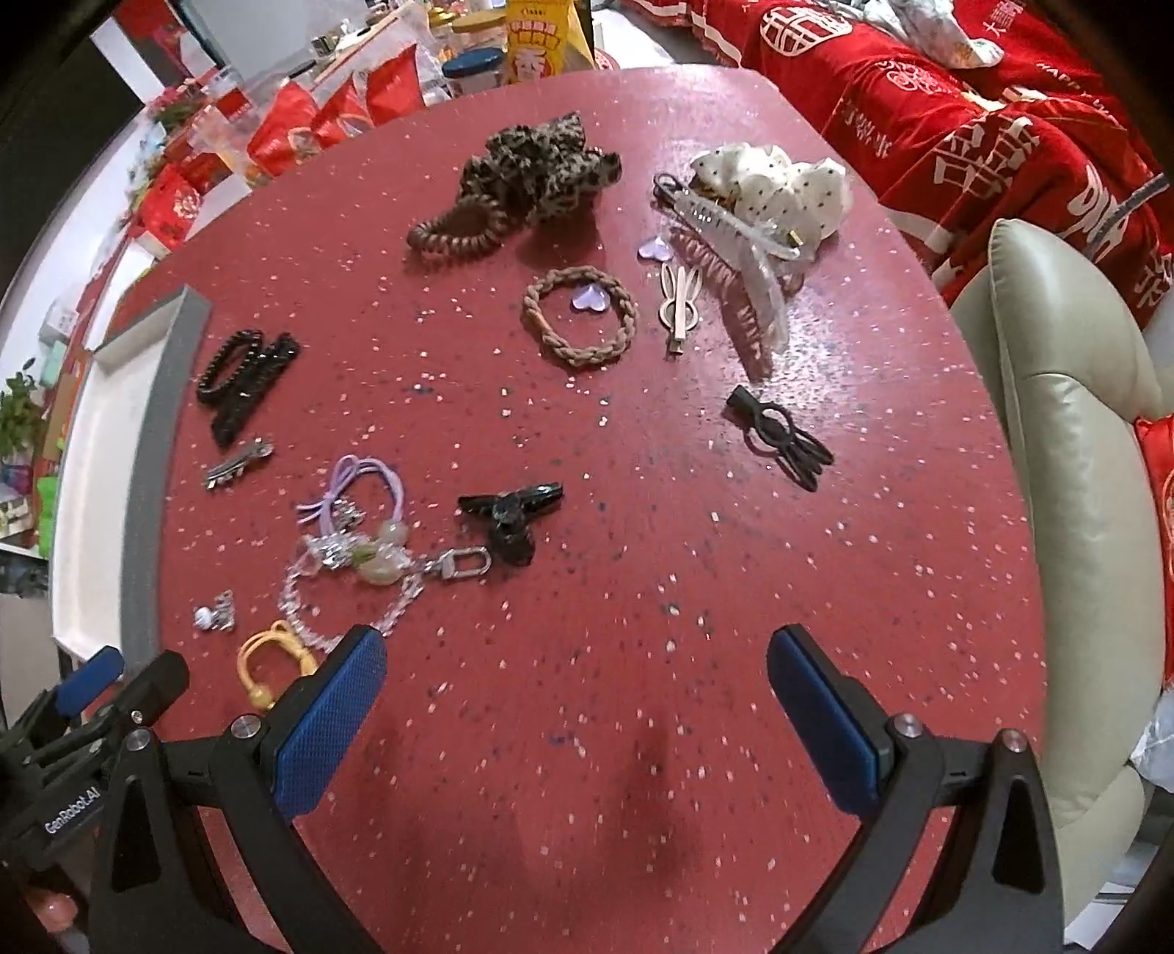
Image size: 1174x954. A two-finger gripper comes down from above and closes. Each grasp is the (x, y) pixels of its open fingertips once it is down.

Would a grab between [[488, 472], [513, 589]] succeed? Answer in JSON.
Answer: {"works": true}

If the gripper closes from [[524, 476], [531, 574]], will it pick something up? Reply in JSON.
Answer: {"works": true}

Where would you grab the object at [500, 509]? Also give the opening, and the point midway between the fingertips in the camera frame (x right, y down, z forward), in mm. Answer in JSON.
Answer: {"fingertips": [[510, 468], [523, 586]], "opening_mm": 49, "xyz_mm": [-24, 10, 183]}

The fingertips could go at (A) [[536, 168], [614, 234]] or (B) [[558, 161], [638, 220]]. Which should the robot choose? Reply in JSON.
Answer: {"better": "B", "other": "blocked"}

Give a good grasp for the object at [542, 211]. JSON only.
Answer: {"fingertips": [[504, 219], [629, 170]]}

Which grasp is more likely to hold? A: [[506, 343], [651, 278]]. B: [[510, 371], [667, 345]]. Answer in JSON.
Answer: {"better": "A", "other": "slips"}

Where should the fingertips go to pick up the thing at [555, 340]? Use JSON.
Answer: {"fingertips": [[508, 326], [657, 305]]}

